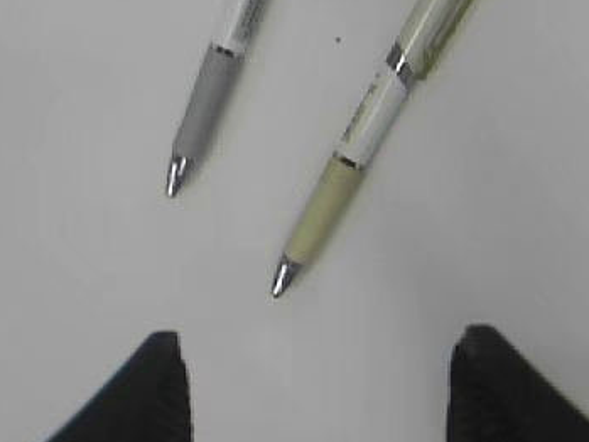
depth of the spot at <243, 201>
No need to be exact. 30 cm
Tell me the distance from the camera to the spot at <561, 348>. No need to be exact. 28 cm
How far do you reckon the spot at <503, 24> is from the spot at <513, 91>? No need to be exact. 2 cm
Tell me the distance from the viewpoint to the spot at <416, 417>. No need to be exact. 29 cm
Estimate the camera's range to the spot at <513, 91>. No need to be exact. 27 cm
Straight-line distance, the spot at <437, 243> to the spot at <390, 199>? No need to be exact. 2 cm
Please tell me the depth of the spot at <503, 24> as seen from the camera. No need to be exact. 27 cm
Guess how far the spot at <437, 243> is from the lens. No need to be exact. 28 cm
